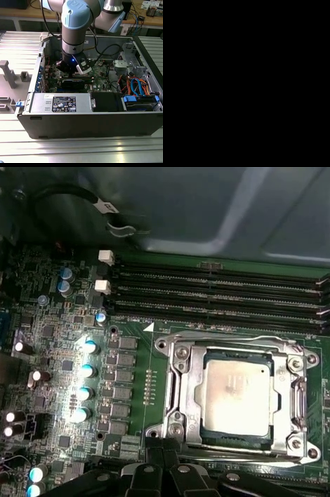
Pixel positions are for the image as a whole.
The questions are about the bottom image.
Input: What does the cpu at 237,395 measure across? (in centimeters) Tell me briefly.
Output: It's about 4.4 cm across.
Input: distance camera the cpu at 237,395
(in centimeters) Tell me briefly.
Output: 16.3 cm from the camera.
